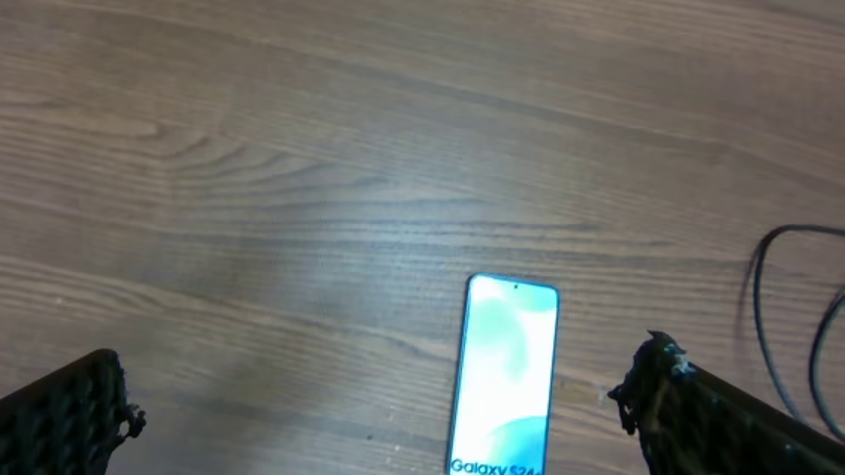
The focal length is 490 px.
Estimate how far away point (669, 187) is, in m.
0.429
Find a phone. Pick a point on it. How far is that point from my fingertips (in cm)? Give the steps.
Where the fingertips would meet: pixel (362, 379), depth ≈ 9.5 cm
Phone: pixel (507, 348), depth ≈ 38.0 cm
Ahead = object depth − fingertip depth = 38.0 − 9.5 = 28.5 cm
Right of the fingertips ≈ 11.1 cm
Down from the fingertips ≈ 7.7 cm
Straight-line distance = √(ahead² + right² + down²) = √(28.5² + 11.1² + 7.7²) = 31.5 cm
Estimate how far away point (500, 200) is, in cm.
40.7
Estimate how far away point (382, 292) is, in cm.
38.3
